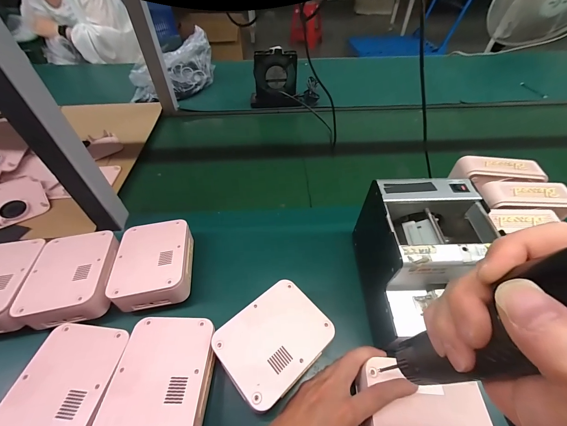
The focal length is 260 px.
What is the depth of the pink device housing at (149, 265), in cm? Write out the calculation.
Endpoints: (150, 223), (150, 308)
Real size ≈ 12.7 cm
Size in the image = 308 - 223 = 85 px
Depth = focal length * real size / size in the image = 260 * 12.7 / 85 = 38.8 cm
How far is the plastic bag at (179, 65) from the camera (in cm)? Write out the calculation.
Endpoints: (131, 101), (211, 49)
Real size ≈ 30.2 cm
Size in the image = sqrt((211 - 131)^2 + (101 - 49)^2) = 95 px
Depth = focal length * real size / size in the image = 260 * 30.2 / 95 = 82.7 cm
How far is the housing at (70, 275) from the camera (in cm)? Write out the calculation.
Endpoints: (11, 305), (110, 305)
Real size ≈ 14.3 cm
Size in the image = 110 - 11 = 99 px
Depth = focal length * real size / size in the image = 260 * 14.3 / 99 = 37.6 cm
